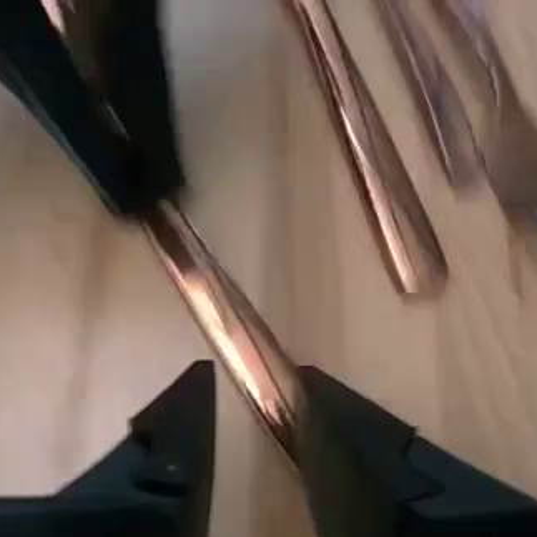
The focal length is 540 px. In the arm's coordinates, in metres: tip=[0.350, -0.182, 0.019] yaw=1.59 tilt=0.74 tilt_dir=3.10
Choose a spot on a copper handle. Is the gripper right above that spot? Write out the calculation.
Copper handle: at (223, 325)
Spot straight below the gripper: (247, 420)
Error right in the image ≈ -0.006 m
Error up in the image ≈ 0.025 m
Image right, in the arm's axes = (cos(yaw), sin(yaw)) = (cos(1.59), sin(1.59)) = (-0.019, 1.000)
Image up, in the arm's axes = (-sin(yaw), cos(yaw)) = (-1.000, -0.019)
Move = error right * image right + error up * image up = -0.006 * (-0.019, 1.000) + 0.025 * (-1.000, -0.019) = (-0.025, -0.006) m
Target = tip + move = (0.350, -0.182) + (-0.025, -0.006) = (0.325, -0.188) m
Length of the move = sqrt((-0.025)^2 + (-0.006)^2) = 0.026 m
Lined up (within 0.02 m)? 0.026 >= 0.02, so no
